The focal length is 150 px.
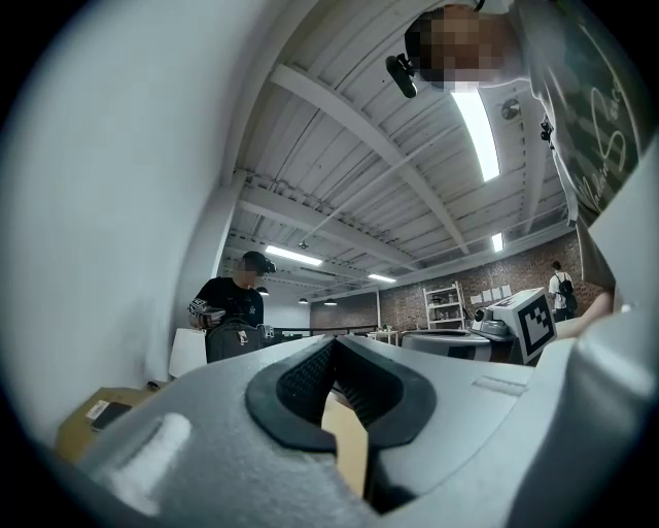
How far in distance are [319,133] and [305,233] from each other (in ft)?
6.955

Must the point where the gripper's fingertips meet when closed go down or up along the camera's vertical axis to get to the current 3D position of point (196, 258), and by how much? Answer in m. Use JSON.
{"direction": "up", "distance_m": 0.078}

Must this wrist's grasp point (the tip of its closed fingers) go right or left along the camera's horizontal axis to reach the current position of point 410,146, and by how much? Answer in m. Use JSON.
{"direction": "right", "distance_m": 0.932}

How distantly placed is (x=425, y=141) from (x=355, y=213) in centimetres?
160.9

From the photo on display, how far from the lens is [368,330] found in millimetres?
4711

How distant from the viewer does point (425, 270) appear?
4.385 m

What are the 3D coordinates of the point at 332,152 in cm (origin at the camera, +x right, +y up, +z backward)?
(2.5, 130.5, -163.9)

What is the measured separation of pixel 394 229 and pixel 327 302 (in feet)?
10.601

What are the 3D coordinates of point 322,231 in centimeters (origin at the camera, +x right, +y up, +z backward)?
(-12.2, 50.4, -261.3)

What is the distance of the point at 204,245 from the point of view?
125.5 cm

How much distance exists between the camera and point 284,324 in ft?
15.625

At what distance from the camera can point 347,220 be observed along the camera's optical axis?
9.538 feet

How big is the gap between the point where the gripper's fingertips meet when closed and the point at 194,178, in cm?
127.0

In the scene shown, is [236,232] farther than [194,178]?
Yes

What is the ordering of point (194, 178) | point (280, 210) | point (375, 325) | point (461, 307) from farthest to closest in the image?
point (375, 325) > point (461, 307) > point (280, 210) > point (194, 178)

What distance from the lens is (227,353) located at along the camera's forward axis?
586 mm

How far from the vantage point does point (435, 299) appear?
3929 millimetres

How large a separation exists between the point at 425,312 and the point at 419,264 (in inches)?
59.38

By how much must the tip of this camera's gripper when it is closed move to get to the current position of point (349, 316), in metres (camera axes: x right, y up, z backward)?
(0.652, -1.804, -4.926)

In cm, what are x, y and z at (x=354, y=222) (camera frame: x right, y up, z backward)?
(48.3, 75.8, -296.0)

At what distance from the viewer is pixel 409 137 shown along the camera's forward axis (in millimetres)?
1357

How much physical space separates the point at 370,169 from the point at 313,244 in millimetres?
2296

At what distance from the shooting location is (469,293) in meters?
3.434

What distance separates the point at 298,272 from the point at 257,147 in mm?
3557

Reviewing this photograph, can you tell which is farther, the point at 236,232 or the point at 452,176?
the point at 236,232

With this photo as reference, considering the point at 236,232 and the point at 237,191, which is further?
the point at 236,232

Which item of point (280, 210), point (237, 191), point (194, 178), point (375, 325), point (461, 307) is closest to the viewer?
point (194, 178)
